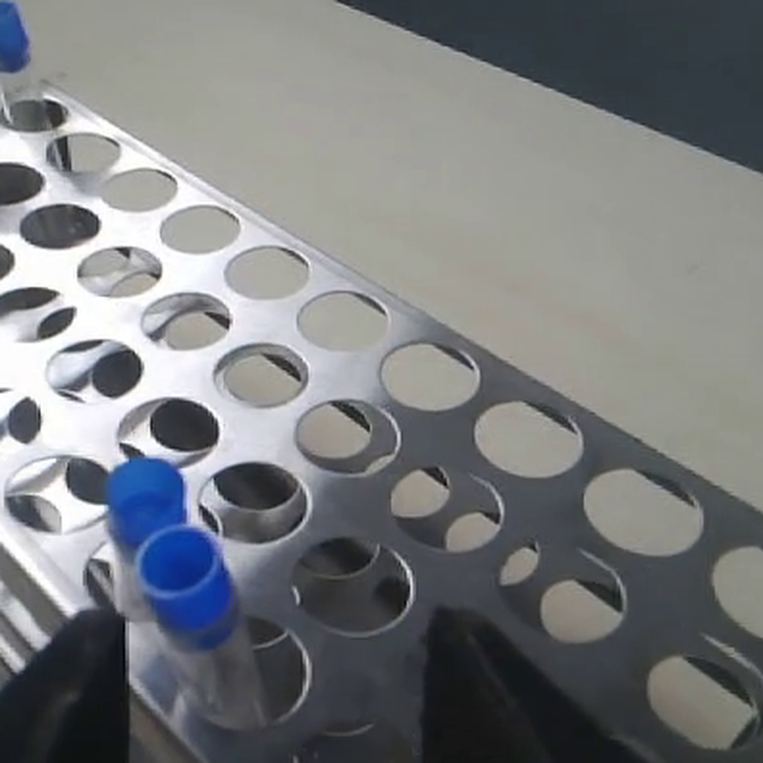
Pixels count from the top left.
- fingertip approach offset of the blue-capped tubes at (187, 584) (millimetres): 11
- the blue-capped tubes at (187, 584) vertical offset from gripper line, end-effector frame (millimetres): 6 up
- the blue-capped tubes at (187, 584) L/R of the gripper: left
